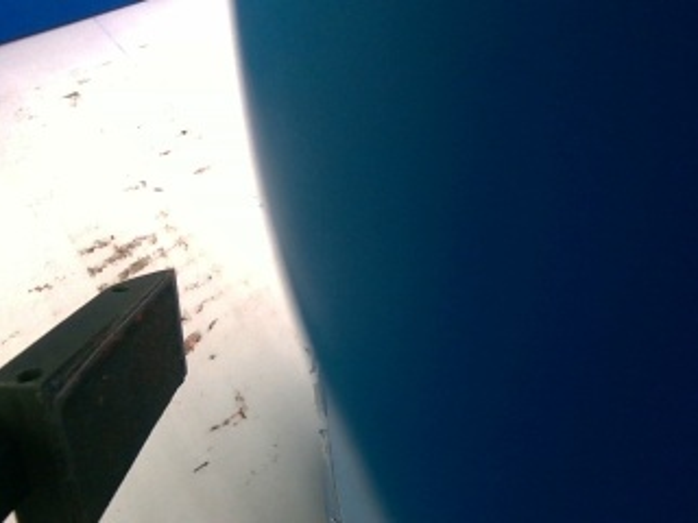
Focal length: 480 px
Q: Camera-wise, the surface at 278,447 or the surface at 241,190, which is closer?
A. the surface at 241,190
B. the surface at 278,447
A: B.
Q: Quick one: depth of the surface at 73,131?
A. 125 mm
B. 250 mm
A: B.
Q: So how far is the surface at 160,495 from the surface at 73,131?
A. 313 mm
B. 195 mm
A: B.
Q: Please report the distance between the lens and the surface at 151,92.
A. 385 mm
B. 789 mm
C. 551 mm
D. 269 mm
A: D.
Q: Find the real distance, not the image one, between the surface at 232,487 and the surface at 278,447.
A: 18 mm
